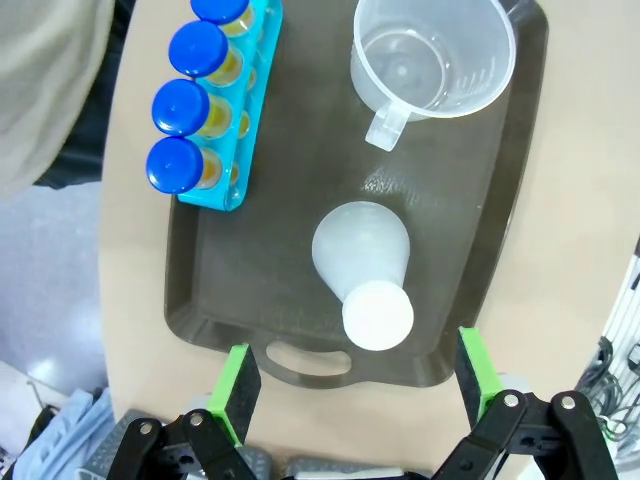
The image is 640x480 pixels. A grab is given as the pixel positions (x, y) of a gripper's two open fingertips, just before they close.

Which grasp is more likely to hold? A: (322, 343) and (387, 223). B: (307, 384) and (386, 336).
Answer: A

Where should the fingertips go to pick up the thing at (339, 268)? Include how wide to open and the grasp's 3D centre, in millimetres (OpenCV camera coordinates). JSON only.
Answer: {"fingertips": [[319, 293], [415, 266]], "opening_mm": 58, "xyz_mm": [26, 20, 211]}

